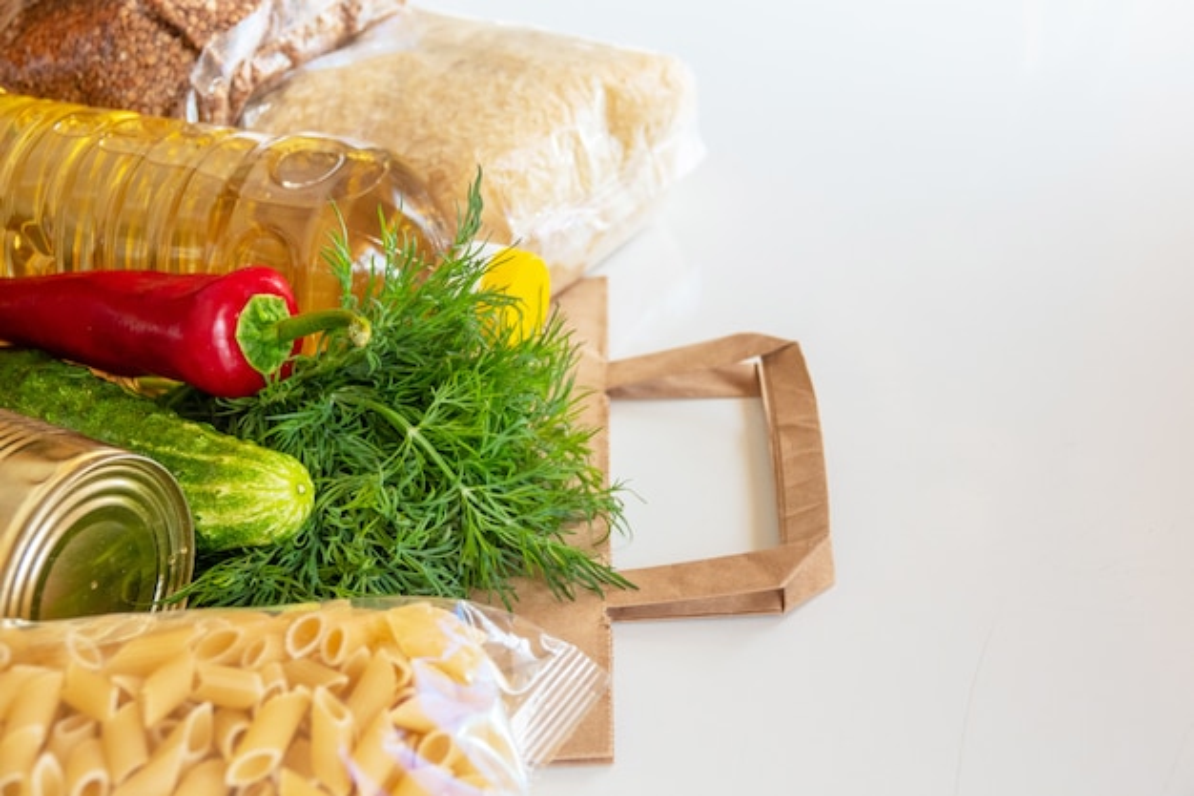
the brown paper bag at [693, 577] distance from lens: 1.077 metres
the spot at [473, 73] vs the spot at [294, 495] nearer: the spot at [294, 495]
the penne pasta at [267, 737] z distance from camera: 0.854 metres
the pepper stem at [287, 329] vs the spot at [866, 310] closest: the pepper stem at [287, 329]
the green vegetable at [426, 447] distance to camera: 1.065 metres
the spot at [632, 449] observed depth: 1.182 metres
